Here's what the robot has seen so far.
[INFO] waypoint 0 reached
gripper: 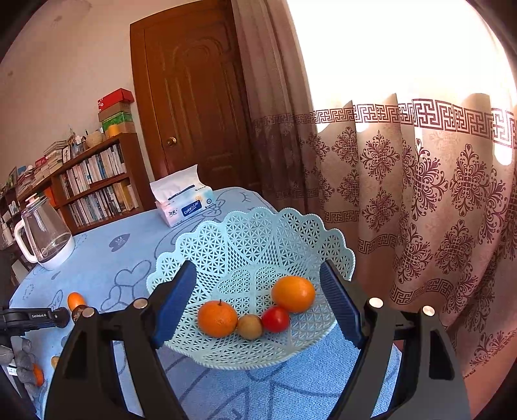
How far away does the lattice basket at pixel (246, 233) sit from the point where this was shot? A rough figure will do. Roughly 11in from the viewpoint.
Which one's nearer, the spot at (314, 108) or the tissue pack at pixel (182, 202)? The tissue pack at pixel (182, 202) is closer.
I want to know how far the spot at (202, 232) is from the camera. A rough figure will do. Somewhere near 11in.
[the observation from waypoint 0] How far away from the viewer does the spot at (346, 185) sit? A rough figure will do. Roughly 27in from the viewpoint.
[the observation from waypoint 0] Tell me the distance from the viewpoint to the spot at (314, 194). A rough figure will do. I'd say 40in.
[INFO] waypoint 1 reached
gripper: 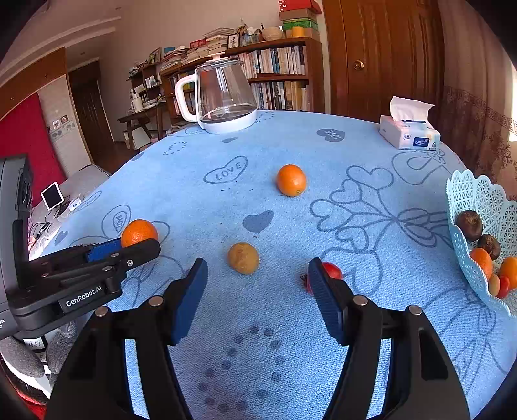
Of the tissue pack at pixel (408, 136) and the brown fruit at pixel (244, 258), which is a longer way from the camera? I think the tissue pack.
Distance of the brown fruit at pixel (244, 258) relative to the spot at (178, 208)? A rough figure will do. Around 6in, point to point.
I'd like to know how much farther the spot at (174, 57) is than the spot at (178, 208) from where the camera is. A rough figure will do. Something like 42in.
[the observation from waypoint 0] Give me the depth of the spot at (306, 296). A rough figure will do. Estimated at 7in.
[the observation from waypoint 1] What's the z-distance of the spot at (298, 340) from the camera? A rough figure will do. Roughly 5in from the viewpoint.
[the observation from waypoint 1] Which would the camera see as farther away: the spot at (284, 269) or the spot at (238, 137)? The spot at (238, 137) is deeper.
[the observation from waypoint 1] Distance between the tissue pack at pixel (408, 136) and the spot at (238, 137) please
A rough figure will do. It comes to 14in.
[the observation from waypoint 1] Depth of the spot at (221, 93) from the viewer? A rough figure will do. The camera is 16in from the spot at (221, 93).
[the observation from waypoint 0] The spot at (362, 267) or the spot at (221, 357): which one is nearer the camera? I'd say the spot at (221, 357).
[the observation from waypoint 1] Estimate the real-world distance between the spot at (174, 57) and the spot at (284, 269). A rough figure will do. Around 81in.
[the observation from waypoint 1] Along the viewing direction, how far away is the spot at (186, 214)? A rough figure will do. About 10in from the camera.
